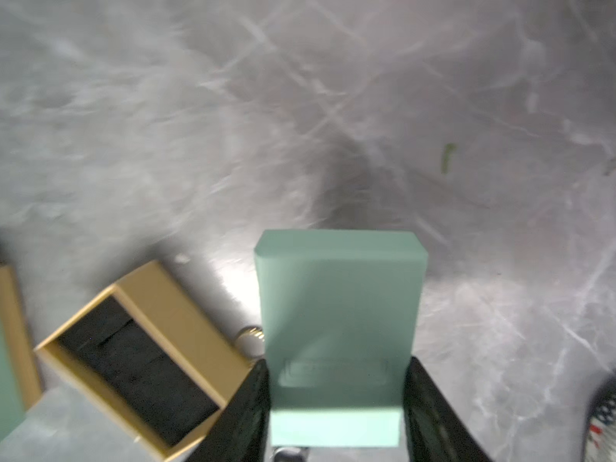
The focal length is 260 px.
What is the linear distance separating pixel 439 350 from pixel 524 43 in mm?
139

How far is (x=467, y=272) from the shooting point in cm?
12.5

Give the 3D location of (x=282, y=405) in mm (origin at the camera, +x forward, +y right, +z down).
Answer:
(94, -9, 57)

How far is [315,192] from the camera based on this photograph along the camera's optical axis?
120 millimetres

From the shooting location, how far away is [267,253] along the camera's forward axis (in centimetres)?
7.7

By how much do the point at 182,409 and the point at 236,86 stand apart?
0.143 meters

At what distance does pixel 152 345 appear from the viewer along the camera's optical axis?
127 millimetres

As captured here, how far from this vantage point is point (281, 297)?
80 mm

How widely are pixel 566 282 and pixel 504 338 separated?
0.040m

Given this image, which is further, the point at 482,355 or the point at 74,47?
the point at 482,355

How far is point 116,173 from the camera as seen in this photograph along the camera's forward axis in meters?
0.126

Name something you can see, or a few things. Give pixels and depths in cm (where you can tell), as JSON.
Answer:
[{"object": "open tan box", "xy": [135, 364], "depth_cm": 12.9}, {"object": "silvery ring", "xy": [251, 335]}, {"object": "mint-green box", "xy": [339, 320]}]

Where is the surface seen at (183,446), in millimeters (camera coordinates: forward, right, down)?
(134, -60, 97)

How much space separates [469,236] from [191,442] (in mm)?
163

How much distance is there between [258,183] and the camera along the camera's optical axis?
0.398ft

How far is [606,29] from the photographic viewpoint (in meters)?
0.093

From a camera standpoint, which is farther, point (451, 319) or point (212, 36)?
point (451, 319)
